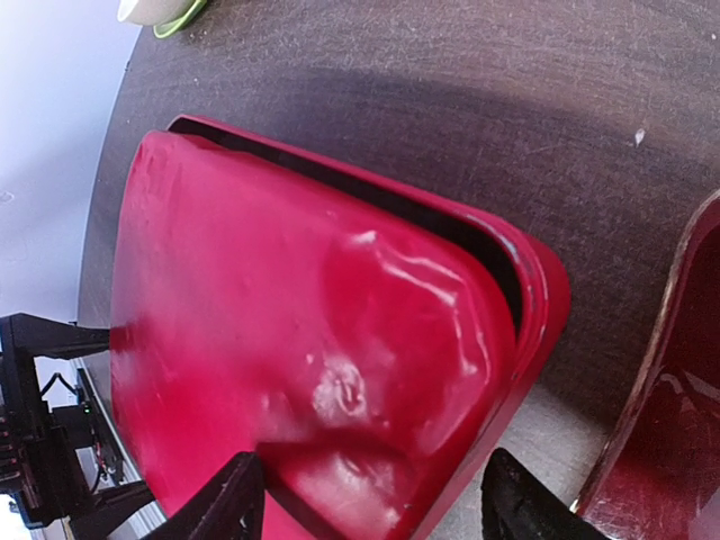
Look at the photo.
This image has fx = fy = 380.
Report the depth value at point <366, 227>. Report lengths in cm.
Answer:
7.4 cm.
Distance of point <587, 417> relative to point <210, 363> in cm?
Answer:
12.2 cm.
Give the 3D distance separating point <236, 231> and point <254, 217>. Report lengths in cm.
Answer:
0.8 cm.
